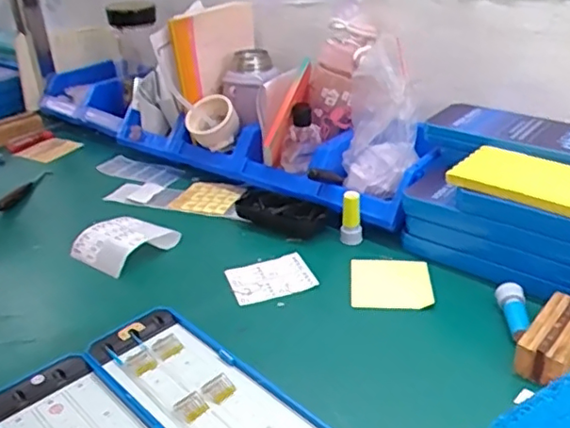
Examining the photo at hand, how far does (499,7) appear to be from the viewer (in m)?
0.671

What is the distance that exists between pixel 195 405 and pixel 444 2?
535 mm

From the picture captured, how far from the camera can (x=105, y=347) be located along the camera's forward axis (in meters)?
0.539

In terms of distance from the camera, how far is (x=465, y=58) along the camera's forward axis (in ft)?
2.368

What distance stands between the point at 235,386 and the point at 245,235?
258mm

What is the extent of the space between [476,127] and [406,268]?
0.579 ft

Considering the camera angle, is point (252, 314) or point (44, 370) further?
point (252, 314)

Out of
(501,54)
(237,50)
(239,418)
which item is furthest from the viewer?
(237,50)

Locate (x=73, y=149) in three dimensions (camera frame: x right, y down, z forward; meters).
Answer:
(-0.356, -0.109, 1.014)

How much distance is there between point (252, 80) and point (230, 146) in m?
0.107

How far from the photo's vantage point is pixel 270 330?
57.8 centimetres

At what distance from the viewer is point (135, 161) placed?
92.4cm

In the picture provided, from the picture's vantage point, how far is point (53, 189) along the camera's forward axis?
35.88 inches

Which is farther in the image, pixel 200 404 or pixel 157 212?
pixel 157 212

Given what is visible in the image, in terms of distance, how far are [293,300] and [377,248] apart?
13.7cm

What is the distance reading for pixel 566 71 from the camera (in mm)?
648

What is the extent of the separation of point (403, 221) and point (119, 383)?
1.114 ft

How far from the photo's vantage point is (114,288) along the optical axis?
63.6 centimetres

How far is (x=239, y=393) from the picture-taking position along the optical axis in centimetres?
48.0

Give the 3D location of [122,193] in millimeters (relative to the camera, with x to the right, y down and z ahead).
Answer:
(-228, -28, 845)

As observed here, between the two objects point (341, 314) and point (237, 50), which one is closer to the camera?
point (341, 314)

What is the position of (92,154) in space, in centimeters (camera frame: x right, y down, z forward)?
(-32.8, -10.2, 102.8)

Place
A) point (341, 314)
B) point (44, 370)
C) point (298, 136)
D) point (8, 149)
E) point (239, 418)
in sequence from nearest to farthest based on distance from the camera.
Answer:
1. point (239, 418)
2. point (44, 370)
3. point (341, 314)
4. point (298, 136)
5. point (8, 149)
